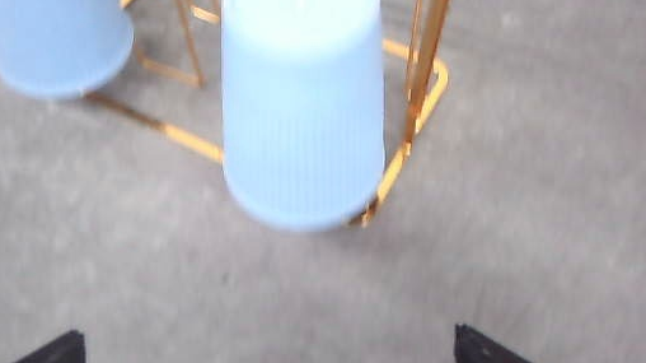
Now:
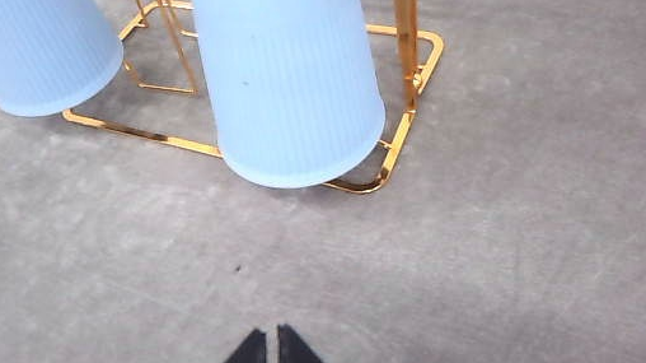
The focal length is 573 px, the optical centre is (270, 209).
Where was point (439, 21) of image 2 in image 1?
[447, 48]
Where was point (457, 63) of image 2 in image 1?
[457, 100]
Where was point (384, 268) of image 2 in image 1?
[359, 302]
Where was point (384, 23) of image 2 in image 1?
[396, 41]
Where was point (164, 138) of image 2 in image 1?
[164, 126]
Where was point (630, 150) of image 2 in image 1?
[595, 225]
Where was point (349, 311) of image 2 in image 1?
[322, 339]
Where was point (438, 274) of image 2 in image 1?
[406, 316]
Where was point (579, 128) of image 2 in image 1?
[555, 193]
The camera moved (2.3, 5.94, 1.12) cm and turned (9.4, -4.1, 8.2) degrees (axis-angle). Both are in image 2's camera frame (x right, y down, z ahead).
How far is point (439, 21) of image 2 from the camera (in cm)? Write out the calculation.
Match in image 1: (447, 48)
Lens distortion: small
Corrected for the turn = (447, 48) rotated by (-9.4, 4.1, -8.2) degrees = (468, 117)
Shift in y = 117 − 21 = 96 px
Pixels from centre = 117 − 209 = -92 px
Depth = (focal length × move down − pixels from centre × move ahead) ÷ shift = (573 × 5.94 − (-92) × 1.12) ÷ 96 = (3403.62 − (-103.04)) ÷ 96 = 3506.66 ÷ 96 = 36.5 cm
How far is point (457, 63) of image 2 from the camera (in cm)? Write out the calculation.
Match in image 1: (457, 100)
Lens distortion: small
Corrected for the turn = (457, 100) rotated by (-9.4, 4.1, -8.2) degrees = (488, 165)
Shift in y = 165 − 63 = 102 px
Pixels from centre = 165 − 209 = -44 px
Depth = (focal length × move down − pixels from centre × move ahead) ÷ shift = (573 × 5.94 − (-44) × 1.12) ÷ 102 = (3403.62 − (-49.28)) ÷ 102 = 3452.9 ÷ 102 = 33.9 cm
